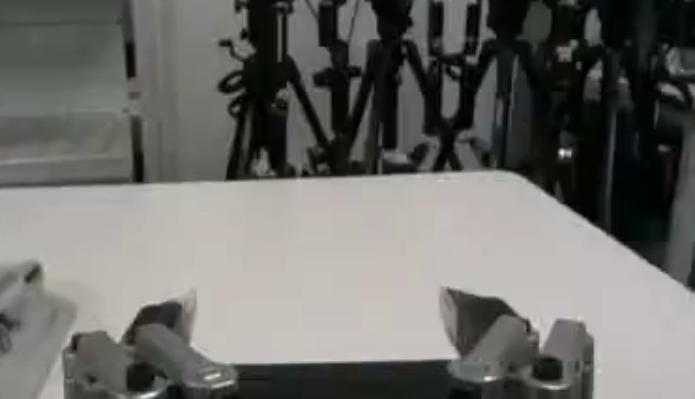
For the log: distance between the spot at pixel x=546, y=81 and the spot at pixel x=160, y=92?
Options: 1.40 m | 0.90 m
=> 0.90 m
Distance of the spot at pixel x=538, y=96 from the lens?
Options: 3.83 m | 1.35 m | 6.44 m | 2.28 m
=> 1.35 m
Determine the distance from the spot at pixel x=538, y=96 to the spot at pixel x=23, y=23.
Options: 1.13 m | 0.67 m
=> 1.13 m
In this image, which is closer: the spot at pixel x=270, y=272 or the spot at pixel x=562, y=133?
Options: the spot at pixel x=562, y=133 | the spot at pixel x=270, y=272
=> the spot at pixel x=270, y=272
Based on this photo, what's the distance between the spot at pixel x=429, y=38 and the spot at pixel x=270, y=272?
Options: 1.04 m | 0.58 m
=> 1.04 m
